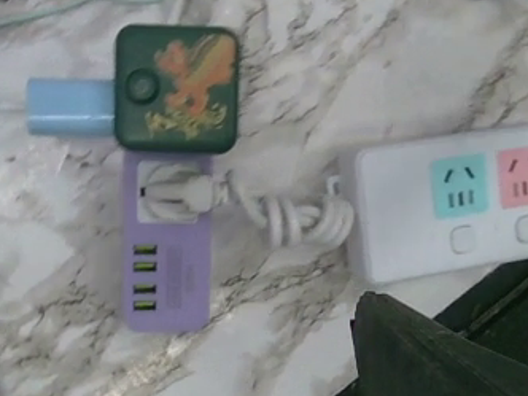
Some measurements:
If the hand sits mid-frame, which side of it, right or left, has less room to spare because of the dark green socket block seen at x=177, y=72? Left.
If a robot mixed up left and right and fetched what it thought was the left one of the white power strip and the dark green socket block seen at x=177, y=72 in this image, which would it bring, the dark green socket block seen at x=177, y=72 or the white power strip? The white power strip.
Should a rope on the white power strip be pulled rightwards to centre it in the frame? No.
